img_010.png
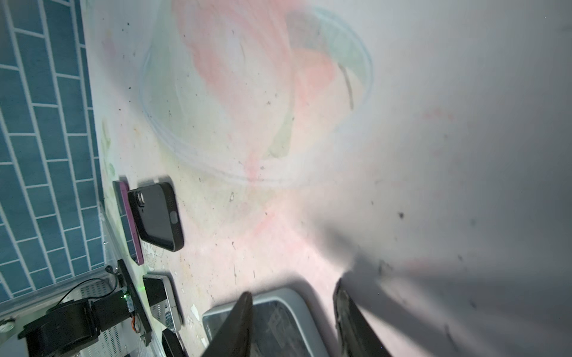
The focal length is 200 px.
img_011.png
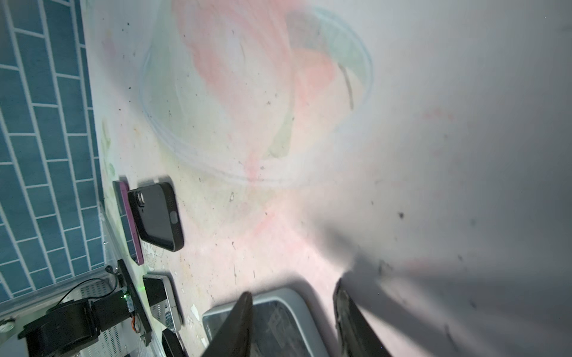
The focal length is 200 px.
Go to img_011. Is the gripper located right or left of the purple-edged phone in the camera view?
right
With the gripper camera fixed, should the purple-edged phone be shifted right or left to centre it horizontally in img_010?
right
